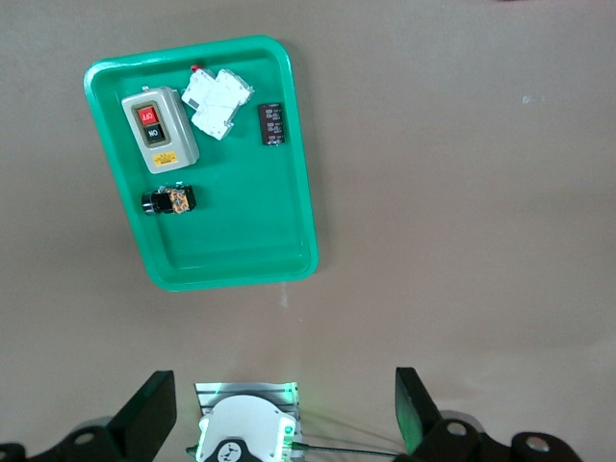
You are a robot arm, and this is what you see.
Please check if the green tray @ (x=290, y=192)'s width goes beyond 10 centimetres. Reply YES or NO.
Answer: YES
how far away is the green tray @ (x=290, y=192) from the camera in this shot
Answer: It's roughly 53.6 centimetres from the lens.
